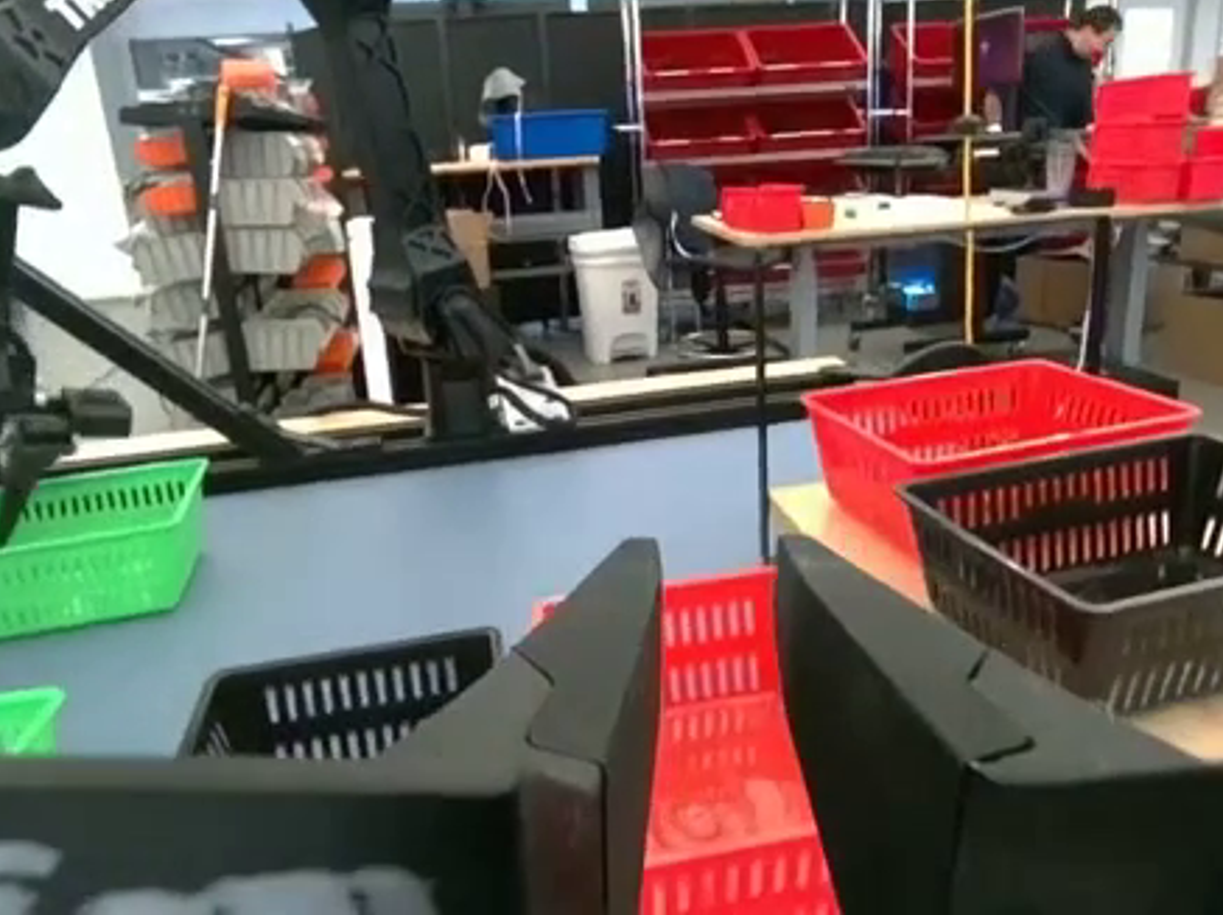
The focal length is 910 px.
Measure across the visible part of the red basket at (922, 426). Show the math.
True size ~ 16.6 cm
Edge pixels: (826, 479), (1195, 417)
Size in pixels = sqrt((1195 - 826)**2 + (479 - 417)**2) = 374 px
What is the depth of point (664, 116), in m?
4.007
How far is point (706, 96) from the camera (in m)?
3.969
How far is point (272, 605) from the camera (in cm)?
49.2
